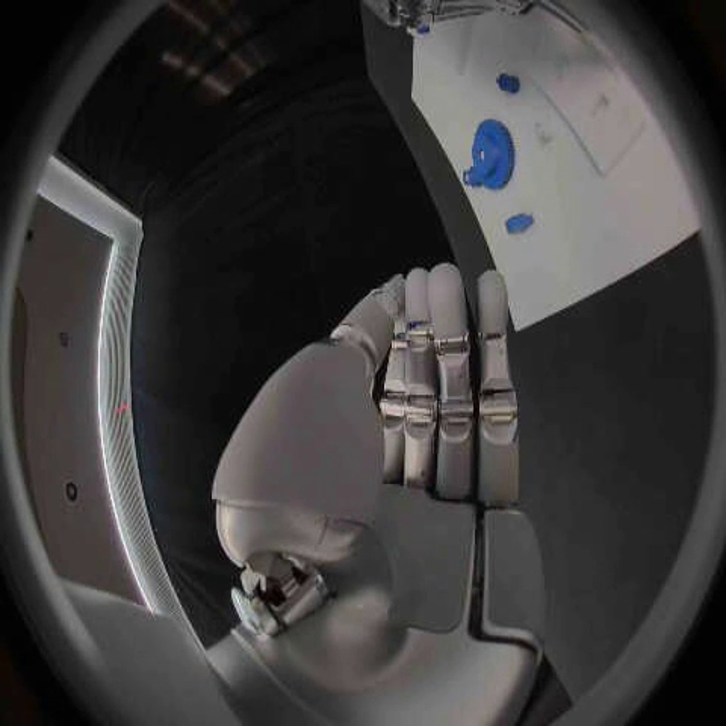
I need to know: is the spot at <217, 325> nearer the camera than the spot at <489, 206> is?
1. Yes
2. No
2. No
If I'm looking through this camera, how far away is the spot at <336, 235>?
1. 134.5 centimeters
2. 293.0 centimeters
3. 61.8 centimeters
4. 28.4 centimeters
3. 61.8 centimeters
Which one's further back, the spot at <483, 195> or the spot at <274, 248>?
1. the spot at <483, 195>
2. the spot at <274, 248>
2. the spot at <274, 248>
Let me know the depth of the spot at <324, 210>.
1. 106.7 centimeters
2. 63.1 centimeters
2. 63.1 centimeters
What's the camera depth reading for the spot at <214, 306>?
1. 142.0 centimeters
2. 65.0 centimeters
2. 65.0 centimeters
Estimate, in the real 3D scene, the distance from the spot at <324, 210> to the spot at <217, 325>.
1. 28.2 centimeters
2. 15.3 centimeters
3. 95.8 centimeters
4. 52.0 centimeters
4. 52.0 centimeters
